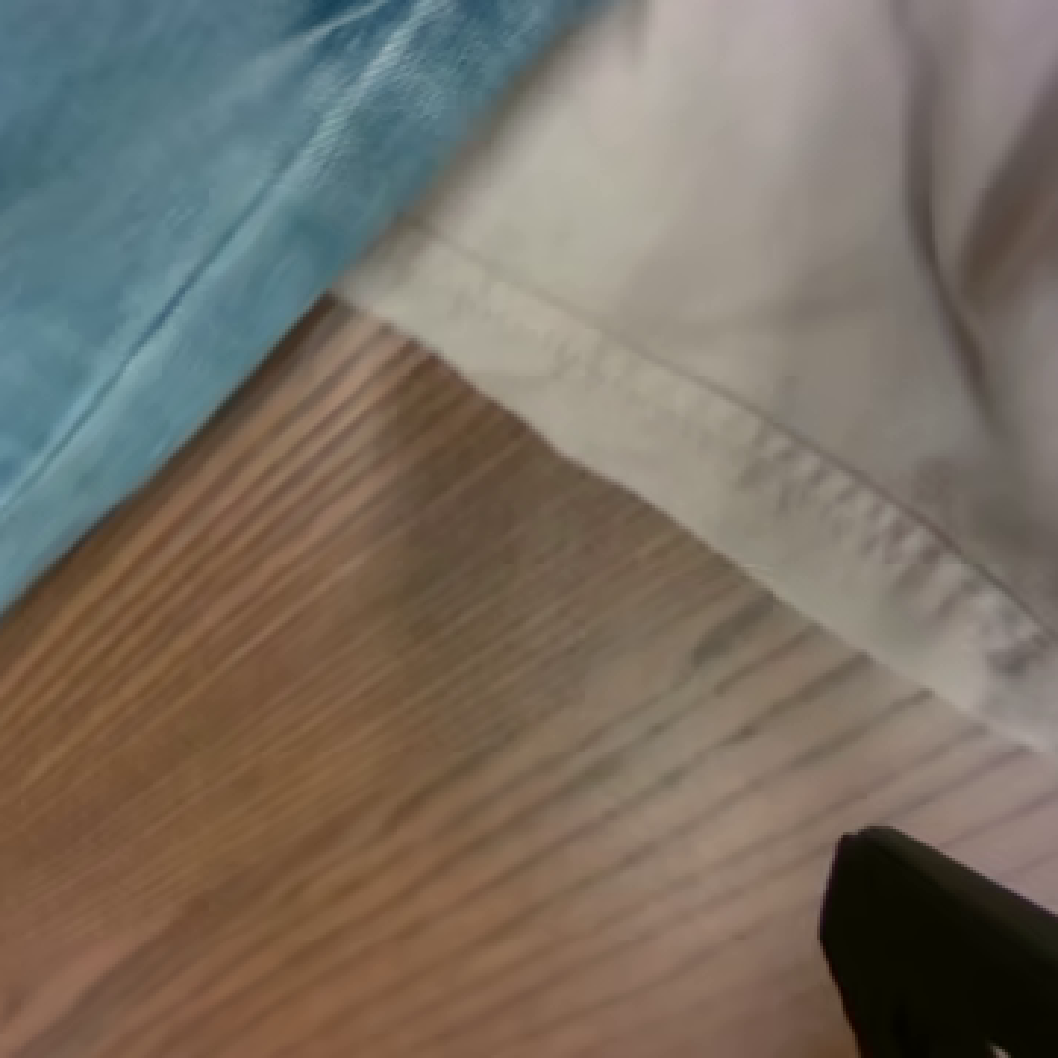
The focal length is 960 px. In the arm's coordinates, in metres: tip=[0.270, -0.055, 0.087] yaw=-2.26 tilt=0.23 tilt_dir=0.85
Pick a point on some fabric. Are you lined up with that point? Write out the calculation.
Fabric: at (877, 263)
Spot straight below the gripper: (507, 508)
Gap right in the picture ≈ 0.054 m
Gap up in the picture ≈ 0.049 m
Picture right, in the arm's axes = (cos(yaw), sin(yaw)) = (cos(-2.26), sin(-2.26)) = (-0.636, -0.772)
Picture up, in the arm's axes = (-sin(yaw), cos(yaw)) = (0.772, -0.636)
Move = gap right · picture right + gap up · picture up = 0.054 · (-0.636, -0.772) + 0.049 · (0.772, -0.636) = (0.003, -0.073) m
New position = tip + move = (0.270, -0.055) + (0.003, -0.073) = (0.273, -0.128) m
Length of the move = √(0.003² + (-0.073)²) = 0.073 m
Lined up (within 0.02 m)? 0.073 ≥ 0.02, so no
